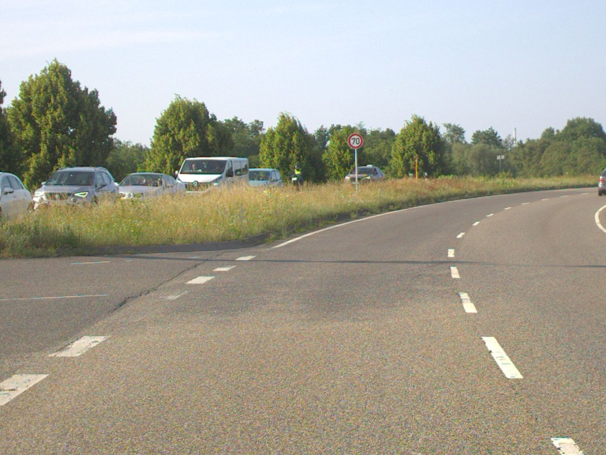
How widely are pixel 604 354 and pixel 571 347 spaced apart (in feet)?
1.62

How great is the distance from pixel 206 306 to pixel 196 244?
479 inches

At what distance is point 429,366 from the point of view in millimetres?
13193

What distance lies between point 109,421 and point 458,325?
23.1 feet

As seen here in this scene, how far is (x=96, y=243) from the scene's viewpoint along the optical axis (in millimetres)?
29135

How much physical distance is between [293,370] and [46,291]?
28.1 feet

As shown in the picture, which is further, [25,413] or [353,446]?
[25,413]

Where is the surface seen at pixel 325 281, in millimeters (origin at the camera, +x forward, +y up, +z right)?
(23275, -735, 309)

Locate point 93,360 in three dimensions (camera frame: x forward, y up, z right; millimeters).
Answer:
(13557, -1048, -1669)

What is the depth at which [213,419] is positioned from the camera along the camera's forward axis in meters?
10.4

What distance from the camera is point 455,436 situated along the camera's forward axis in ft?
32.3

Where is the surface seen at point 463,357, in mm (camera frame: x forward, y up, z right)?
(13924, -1065, 1323)

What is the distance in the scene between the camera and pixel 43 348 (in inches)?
569

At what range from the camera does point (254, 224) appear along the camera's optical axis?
116 ft

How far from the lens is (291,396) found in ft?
37.6

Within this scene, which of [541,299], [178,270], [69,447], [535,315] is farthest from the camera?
[178,270]

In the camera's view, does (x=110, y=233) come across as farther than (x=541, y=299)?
Yes

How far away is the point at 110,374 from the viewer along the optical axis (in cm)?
1240

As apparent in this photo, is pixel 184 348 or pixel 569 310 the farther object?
pixel 569 310

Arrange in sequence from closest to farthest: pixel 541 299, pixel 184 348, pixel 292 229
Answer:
pixel 184 348, pixel 541 299, pixel 292 229

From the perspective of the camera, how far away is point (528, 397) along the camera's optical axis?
1152cm

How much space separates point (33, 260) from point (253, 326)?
438 inches

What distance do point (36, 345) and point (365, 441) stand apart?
572 cm
